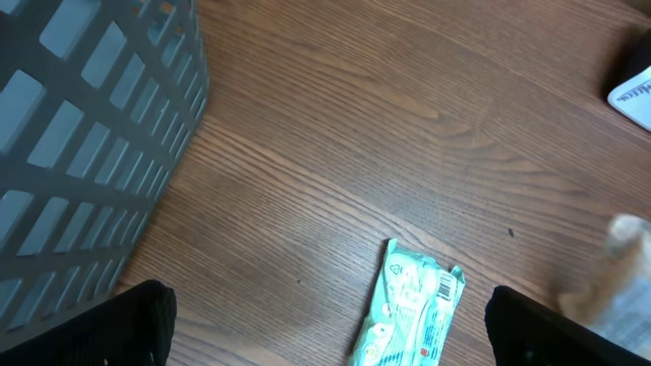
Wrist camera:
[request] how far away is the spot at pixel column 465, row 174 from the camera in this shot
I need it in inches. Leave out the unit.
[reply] 13.6
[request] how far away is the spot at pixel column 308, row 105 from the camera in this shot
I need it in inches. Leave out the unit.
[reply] 13.3
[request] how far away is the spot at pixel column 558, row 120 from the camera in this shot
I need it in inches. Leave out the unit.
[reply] 14.5
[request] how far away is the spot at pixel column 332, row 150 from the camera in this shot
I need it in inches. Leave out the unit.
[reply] 13.1
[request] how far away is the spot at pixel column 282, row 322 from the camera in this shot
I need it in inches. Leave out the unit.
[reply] 11.7
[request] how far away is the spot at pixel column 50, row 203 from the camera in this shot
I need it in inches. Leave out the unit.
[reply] 5.5
